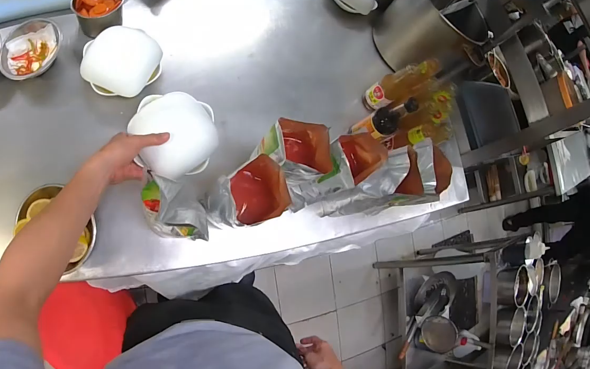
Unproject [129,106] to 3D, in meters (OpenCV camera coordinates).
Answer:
(-0.315, -0.154, 0.558)

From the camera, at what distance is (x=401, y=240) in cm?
183.7

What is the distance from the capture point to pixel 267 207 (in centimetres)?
48.7

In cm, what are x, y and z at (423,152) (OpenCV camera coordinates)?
(25.3, -5.9, 59.5)

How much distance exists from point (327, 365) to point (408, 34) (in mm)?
817

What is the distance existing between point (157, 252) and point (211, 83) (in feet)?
1.22

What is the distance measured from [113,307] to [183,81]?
673mm

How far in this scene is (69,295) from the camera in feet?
2.42

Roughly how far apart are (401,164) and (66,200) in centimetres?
52.7

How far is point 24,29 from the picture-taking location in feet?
1.42

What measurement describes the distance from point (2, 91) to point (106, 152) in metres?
0.37

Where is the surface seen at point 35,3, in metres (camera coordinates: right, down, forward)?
(-0.574, -0.435, 0.487)

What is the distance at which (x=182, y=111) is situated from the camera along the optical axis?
1.805ft

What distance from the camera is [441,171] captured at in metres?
0.57

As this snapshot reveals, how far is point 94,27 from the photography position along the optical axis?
1.780ft

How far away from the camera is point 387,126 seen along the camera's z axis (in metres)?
0.67

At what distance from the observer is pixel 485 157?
99.5 cm

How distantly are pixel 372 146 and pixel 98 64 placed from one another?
52.4cm
